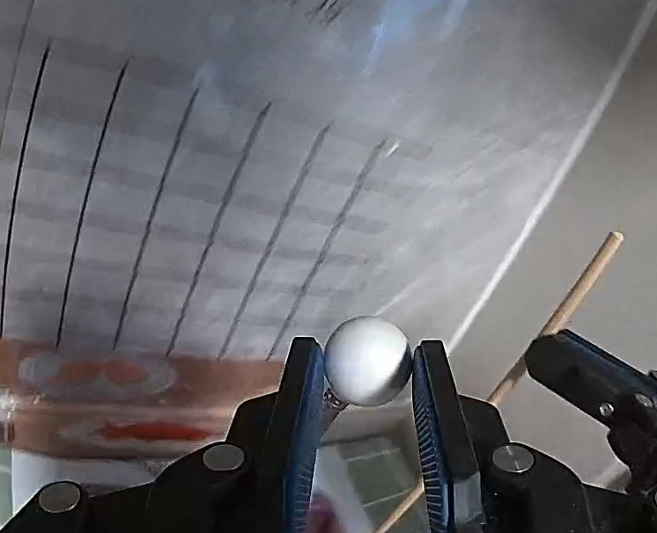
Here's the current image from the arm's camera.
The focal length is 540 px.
camera distance: pixel (313,2) less than pixel (315,523)? yes
Looking at this photo, is pixel (87,149) or pixel (382,127) farther from where the picture was taken? pixel (382,127)
Which of these two is further from the camera: pixel (579,364), pixel (190,225)? pixel (190,225)
how far apart pixel (382,127) and pixel (114,341) 0.229 meters
